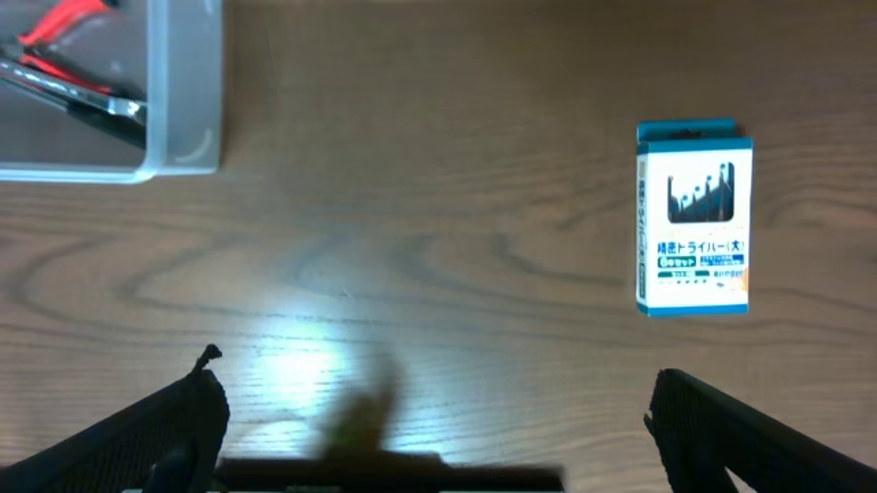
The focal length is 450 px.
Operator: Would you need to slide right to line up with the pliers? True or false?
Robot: false
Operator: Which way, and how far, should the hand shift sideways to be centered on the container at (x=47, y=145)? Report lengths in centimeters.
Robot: 31.6 cm to the left
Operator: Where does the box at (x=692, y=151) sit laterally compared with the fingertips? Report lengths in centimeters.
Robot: 18.8 cm to the right
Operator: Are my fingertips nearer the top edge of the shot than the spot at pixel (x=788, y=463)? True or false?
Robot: true
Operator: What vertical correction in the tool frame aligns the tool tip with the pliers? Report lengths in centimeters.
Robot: 5.0 cm up
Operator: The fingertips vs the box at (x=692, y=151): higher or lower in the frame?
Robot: lower
